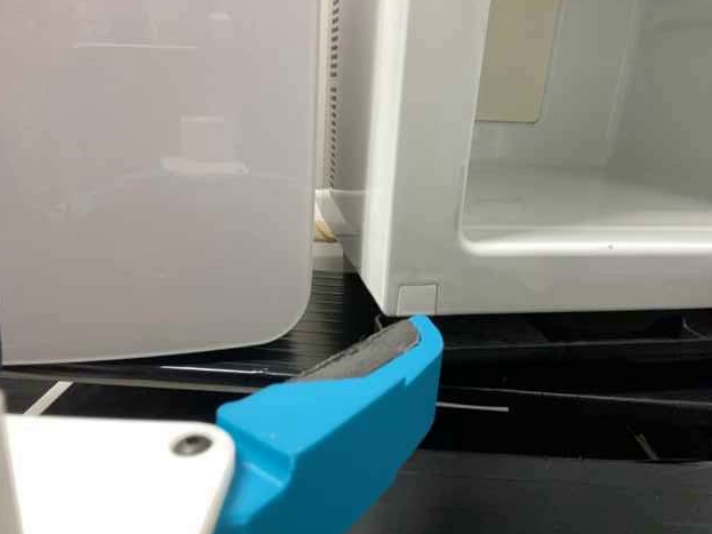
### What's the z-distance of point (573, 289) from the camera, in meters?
0.257 metres

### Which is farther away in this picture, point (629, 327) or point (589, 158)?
Point (589, 158)

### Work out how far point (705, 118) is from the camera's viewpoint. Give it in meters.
0.401 metres

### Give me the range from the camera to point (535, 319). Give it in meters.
0.272 metres

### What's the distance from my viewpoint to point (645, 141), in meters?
0.460 metres

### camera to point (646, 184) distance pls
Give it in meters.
0.444 metres

